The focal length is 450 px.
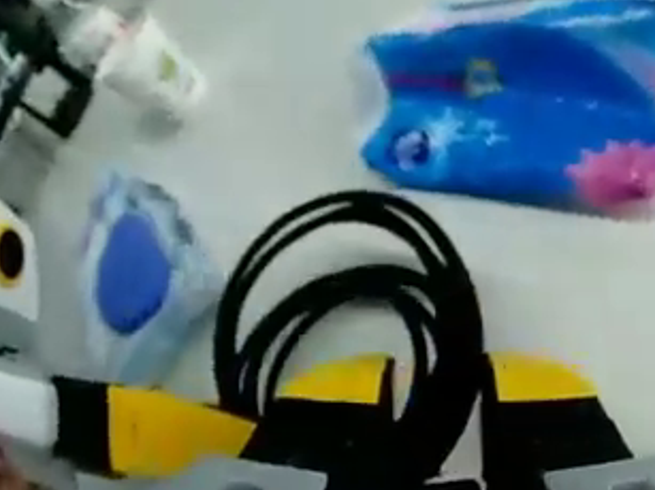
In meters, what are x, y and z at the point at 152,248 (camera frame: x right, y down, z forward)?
(-0.118, 0.007, 0.289)

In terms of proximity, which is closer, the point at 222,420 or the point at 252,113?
the point at 222,420

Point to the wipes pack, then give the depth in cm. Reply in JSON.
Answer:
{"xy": [137, 269], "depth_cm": 28.9}

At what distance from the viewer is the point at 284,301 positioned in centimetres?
18.5

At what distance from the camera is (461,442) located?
0.442 feet

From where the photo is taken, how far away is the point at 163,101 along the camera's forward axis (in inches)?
13.23

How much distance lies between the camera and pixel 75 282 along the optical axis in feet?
1.26

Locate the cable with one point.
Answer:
(357, 305)

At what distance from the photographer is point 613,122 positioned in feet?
0.41

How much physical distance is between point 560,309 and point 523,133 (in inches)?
2.60

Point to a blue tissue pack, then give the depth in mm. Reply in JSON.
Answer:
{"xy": [540, 96], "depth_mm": 149}

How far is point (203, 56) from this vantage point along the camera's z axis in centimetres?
39.9

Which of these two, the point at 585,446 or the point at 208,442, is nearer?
the point at 585,446

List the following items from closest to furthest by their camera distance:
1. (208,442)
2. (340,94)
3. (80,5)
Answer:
(208,442), (340,94), (80,5)

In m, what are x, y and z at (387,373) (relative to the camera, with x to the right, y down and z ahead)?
(0.013, 0.030, 0.101)

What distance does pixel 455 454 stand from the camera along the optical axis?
134 mm

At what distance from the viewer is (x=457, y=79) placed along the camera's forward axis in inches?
6.77

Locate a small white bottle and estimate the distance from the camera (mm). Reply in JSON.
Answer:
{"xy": [150, 62], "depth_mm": 311}

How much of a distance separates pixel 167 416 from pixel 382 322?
88 millimetres

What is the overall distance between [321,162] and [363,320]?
89mm

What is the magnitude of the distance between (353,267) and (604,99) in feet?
0.38
